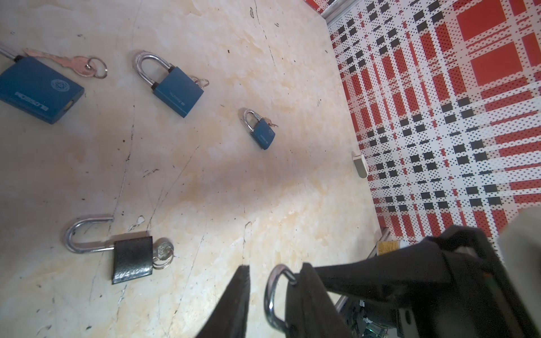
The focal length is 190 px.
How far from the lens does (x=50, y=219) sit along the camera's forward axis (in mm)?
145

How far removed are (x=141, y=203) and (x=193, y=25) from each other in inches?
9.40

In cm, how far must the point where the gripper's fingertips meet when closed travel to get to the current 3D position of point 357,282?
4.8

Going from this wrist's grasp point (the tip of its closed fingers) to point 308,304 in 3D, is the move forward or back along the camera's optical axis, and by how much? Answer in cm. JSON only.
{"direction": "back", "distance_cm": 2.4}

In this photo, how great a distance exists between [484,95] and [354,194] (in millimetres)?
391

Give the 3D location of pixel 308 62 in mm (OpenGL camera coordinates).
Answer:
(88, 255, -497)

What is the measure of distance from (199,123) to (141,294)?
0.588 feet

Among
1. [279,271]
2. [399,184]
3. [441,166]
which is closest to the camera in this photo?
[279,271]

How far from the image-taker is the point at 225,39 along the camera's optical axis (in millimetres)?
308

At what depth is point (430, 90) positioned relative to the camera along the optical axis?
0.545 metres

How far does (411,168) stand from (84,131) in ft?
2.419

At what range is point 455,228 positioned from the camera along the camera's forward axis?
11.4cm

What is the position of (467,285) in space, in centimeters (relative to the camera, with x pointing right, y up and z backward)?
(9.2, -5.3, -9.1)

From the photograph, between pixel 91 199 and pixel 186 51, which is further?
pixel 186 51

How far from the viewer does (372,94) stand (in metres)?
0.647

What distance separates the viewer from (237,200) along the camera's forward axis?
263 mm

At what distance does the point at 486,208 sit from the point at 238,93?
67.9 centimetres

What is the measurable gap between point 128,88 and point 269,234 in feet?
0.800

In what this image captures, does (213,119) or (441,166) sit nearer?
(213,119)

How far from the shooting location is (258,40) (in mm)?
368

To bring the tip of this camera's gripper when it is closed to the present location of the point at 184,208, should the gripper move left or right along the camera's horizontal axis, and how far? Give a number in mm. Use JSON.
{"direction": "left", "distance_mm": 100}

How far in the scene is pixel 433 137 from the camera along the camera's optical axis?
1.817 feet

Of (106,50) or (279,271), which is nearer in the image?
(279,271)

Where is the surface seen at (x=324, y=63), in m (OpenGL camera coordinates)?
(0.149, 0.290, -0.569)

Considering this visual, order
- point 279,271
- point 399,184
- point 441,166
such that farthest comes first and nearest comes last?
1. point 399,184
2. point 441,166
3. point 279,271

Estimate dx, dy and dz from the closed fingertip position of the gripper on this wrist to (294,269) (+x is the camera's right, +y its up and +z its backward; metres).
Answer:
(0.034, -0.105, -0.216)

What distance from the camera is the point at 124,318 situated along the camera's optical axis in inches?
6.40
